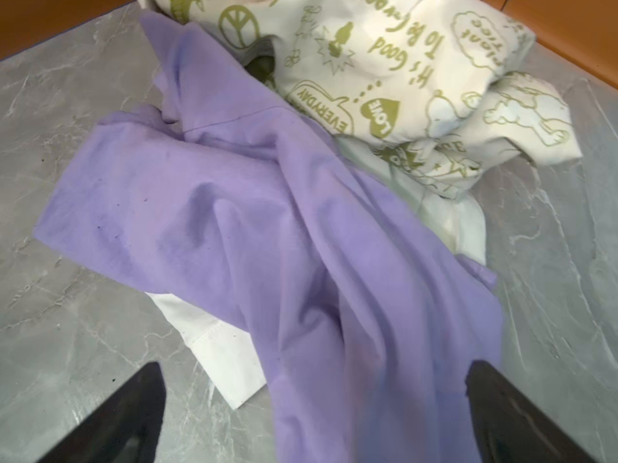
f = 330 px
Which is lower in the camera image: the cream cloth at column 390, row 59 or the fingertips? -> the fingertips
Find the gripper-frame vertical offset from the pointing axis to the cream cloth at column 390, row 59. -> up: 6.3 centimeters
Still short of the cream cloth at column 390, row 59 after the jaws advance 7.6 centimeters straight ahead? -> yes
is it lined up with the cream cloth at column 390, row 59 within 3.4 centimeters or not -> no
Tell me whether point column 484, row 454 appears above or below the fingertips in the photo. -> below
